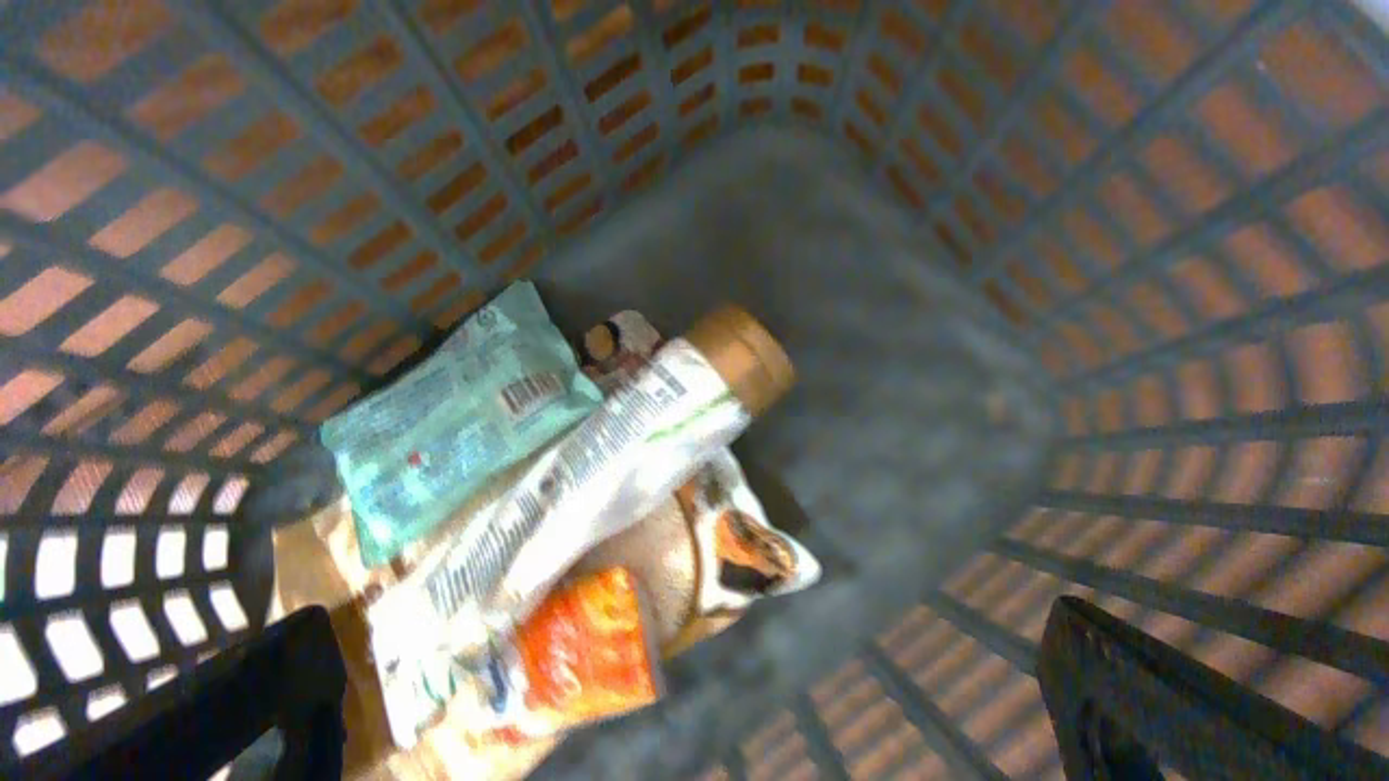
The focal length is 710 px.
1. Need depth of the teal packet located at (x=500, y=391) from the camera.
Estimated at 30.4 cm.
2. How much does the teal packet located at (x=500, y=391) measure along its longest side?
Probably 11.4 cm.
